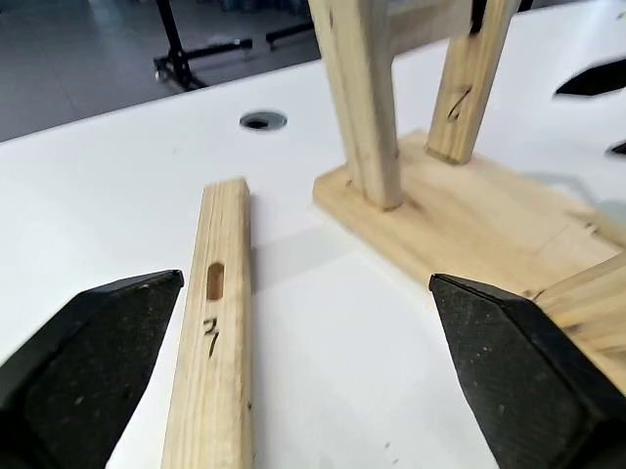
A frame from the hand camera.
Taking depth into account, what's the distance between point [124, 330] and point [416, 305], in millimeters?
roughly 174 millimeters
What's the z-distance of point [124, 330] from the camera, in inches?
roughly 2.7 inches
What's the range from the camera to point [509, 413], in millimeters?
roughly 60 millimeters
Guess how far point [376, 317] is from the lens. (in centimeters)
roughly 19.5 centimeters
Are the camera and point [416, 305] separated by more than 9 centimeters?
yep
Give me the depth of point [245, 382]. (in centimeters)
roughly 14.9 centimeters
